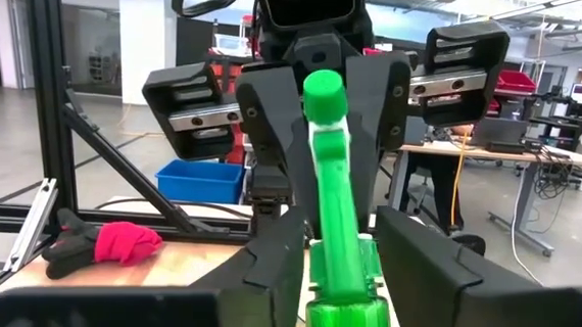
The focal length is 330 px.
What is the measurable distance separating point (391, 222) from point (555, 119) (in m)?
4.83

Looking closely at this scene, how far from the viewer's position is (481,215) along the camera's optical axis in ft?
9.92

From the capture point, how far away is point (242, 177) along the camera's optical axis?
7.787ft

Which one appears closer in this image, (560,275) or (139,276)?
(139,276)

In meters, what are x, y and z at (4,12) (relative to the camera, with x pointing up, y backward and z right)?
(2.170, -4.903, -4.118)

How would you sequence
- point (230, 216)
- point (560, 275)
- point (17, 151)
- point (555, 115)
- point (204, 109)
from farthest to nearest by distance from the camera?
1. point (555, 115)
2. point (17, 151)
3. point (560, 275)
4. point (230, 216)
5. point (204, 109)

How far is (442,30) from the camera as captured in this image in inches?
6.25

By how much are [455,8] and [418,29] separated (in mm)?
598

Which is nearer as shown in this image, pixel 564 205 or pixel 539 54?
pixel 564 205

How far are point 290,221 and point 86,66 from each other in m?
5.87

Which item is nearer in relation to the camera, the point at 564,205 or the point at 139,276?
the point at 139,276

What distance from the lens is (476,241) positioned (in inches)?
25.38

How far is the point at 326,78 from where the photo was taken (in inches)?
4.35

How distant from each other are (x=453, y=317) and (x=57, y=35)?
0.65m

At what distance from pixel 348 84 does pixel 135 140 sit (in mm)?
4403

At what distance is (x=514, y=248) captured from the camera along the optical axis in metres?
2.43

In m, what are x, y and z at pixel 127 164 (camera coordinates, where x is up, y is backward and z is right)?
(-0.001, -0.583, -0.283)

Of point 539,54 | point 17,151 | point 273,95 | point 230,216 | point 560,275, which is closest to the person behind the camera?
point 273,95

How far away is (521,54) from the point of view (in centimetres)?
472.9

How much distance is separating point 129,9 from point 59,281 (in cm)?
509.1

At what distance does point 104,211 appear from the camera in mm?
670

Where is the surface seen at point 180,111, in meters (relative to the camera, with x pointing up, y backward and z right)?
(0.028, -0.184, -0.061)

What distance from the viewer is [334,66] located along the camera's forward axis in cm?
17.3
